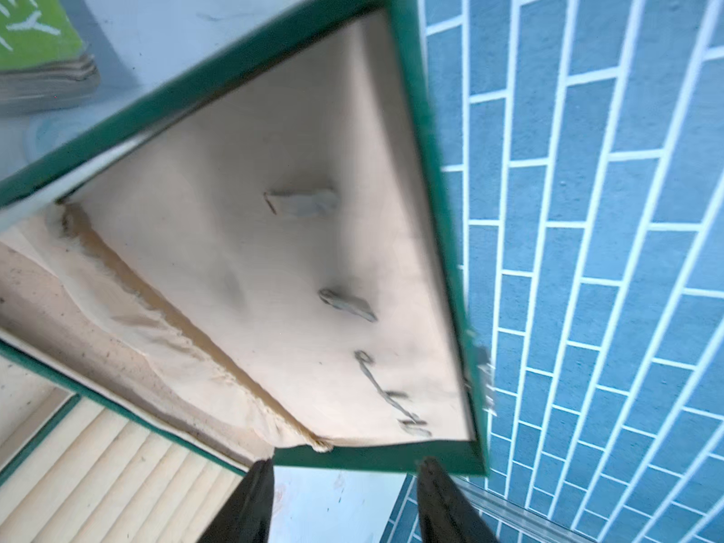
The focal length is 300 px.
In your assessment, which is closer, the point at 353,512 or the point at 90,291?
the point at 90,291

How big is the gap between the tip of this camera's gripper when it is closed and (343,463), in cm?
14.4

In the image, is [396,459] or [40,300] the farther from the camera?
[396,459]

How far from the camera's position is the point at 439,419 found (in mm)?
170

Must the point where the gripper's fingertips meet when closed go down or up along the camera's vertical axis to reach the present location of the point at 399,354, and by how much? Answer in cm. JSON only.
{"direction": "up", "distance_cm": 2.3}

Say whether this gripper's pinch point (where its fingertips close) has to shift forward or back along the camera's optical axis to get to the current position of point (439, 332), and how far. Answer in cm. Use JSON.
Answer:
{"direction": "forward", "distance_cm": 2.7}

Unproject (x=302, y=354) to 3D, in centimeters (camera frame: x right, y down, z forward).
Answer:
(-2.8, 3.7, 14.0)

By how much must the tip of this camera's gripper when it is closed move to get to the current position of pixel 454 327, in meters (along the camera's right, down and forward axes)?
(0.040, -0.036, 0.024)

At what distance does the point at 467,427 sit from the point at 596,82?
0.268 m

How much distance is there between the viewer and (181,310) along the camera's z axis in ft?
0.424

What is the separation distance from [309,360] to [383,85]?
112mm

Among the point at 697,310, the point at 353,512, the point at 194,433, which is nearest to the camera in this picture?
the point at 194,433

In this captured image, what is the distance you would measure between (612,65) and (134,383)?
1.252ft

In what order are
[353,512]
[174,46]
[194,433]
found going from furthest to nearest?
[353,512]
[174,46]
[194,433]

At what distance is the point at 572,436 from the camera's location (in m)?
0.496

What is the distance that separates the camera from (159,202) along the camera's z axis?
0.084 meters

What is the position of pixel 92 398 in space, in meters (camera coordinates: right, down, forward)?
(-0.129, 0.057, 0.135)

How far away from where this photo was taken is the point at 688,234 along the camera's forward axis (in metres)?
0.284

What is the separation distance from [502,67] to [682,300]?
27.3 centimetres

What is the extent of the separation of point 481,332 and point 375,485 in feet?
1.180

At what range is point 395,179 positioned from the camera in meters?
0.077

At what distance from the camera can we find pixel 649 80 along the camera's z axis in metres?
0.245

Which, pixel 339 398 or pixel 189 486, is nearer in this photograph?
pixel 339 398

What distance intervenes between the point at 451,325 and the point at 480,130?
26.4 centimetres

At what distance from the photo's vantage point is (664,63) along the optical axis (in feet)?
0.778

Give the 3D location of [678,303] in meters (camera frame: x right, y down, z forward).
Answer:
(0.312, 0.030, 0.318)

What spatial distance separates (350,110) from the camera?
0.219ft
